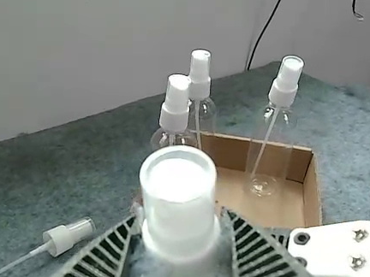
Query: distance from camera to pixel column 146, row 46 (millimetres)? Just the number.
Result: 644
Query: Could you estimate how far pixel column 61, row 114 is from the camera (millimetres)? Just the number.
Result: 618
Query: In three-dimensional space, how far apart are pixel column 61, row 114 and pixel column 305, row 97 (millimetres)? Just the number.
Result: 432
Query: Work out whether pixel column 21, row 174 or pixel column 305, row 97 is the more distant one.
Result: pixel column 305, row 97
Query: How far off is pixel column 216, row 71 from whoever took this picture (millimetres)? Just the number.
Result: 766
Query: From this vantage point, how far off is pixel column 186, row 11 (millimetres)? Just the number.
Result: 653
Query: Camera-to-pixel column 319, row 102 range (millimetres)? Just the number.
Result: 712
